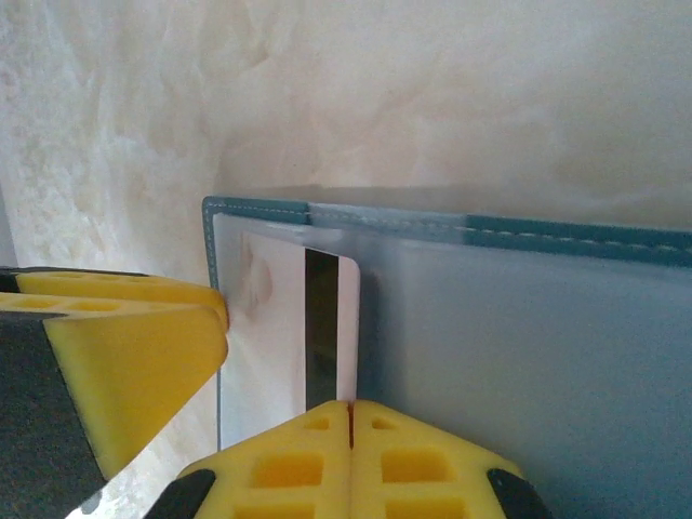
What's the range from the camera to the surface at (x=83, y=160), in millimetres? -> 237 mm
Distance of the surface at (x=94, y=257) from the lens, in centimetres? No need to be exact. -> 26 cm
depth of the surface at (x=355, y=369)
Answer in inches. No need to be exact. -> 4 in
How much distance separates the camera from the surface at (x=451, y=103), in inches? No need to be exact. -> 3 in
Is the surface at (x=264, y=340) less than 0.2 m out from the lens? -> yep
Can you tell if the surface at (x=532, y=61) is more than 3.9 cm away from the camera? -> yep
